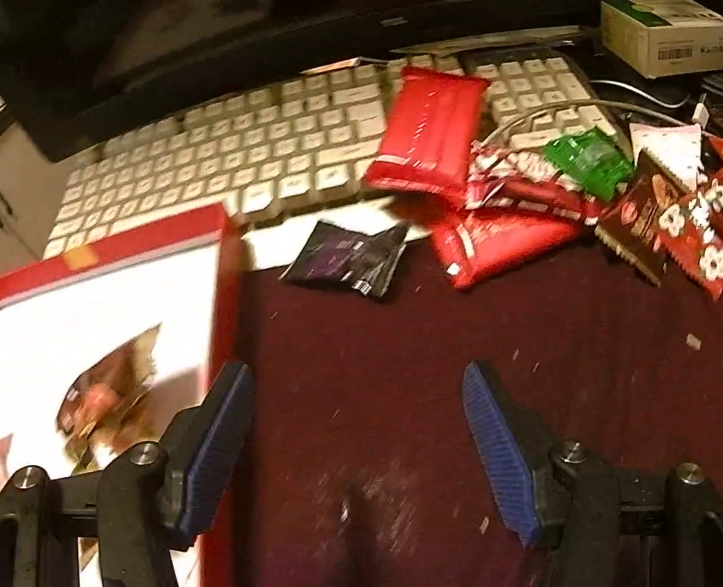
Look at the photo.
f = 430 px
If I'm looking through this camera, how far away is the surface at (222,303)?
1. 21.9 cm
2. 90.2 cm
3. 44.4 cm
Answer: 1
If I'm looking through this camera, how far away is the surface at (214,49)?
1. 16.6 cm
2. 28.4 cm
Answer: 2
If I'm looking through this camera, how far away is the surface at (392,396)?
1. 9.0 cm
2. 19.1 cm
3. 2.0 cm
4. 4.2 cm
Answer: 2
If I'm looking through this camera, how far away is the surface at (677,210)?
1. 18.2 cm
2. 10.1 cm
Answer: 1
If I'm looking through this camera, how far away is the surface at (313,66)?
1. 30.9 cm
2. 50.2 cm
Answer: 1
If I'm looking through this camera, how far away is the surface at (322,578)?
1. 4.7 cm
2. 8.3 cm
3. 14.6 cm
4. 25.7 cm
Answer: 3
